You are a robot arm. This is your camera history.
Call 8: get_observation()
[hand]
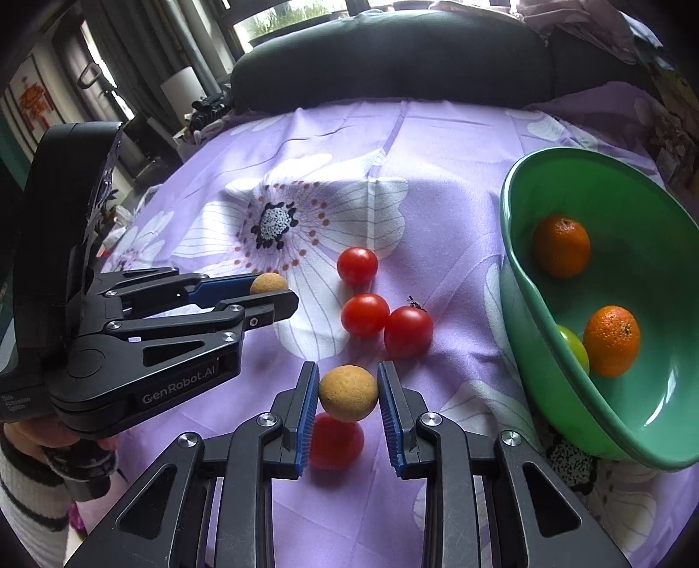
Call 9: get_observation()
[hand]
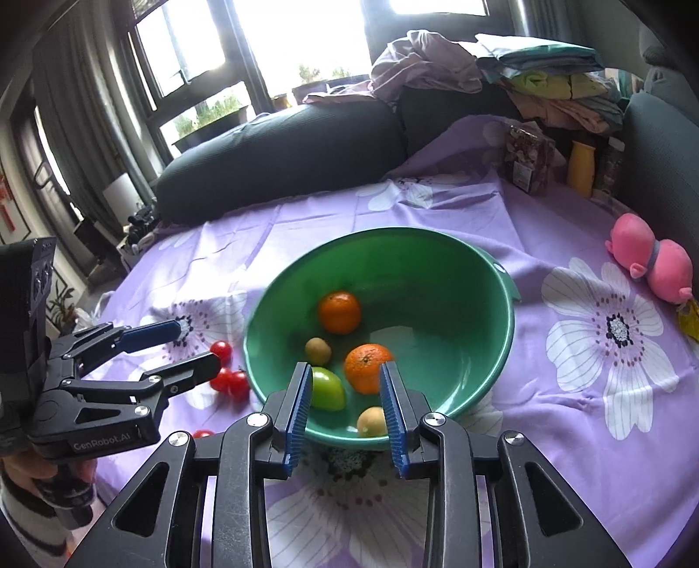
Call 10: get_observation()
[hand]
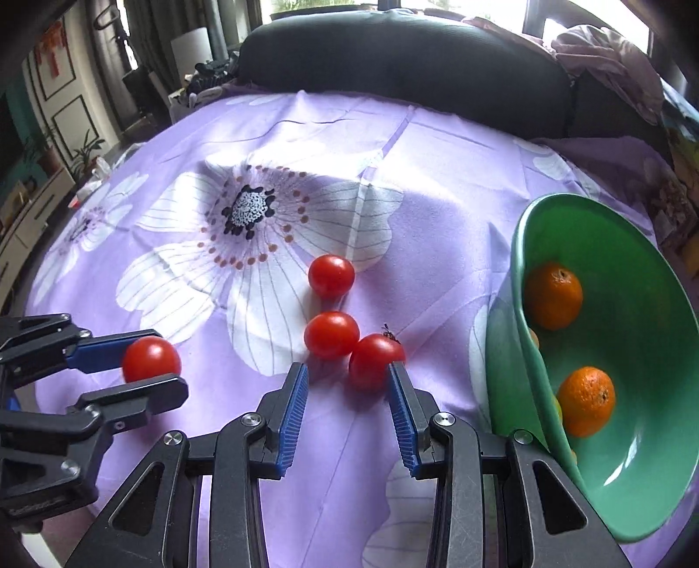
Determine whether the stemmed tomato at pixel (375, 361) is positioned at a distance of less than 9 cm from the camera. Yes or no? No.
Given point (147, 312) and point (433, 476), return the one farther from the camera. Point (147, 312).
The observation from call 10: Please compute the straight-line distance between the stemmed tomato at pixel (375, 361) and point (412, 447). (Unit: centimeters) ~5.8 cm.
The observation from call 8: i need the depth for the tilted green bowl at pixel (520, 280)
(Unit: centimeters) ~8.3 cm.
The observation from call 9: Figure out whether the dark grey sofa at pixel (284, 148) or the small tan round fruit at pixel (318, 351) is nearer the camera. The small tan round fruit.
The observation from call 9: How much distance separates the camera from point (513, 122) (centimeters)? ~36.6 cm.
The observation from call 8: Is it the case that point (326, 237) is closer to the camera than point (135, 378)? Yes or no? No.
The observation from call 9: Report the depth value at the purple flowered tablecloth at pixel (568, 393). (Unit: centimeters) ~17.0 cm.
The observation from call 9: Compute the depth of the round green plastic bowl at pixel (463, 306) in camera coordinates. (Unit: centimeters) ~23.4 cm.
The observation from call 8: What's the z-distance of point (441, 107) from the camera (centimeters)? ~33.5 cm.
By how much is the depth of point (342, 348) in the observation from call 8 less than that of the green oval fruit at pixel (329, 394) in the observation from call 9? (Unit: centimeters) 4.0 cm.
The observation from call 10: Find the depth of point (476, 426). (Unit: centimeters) ~9.8 cm.
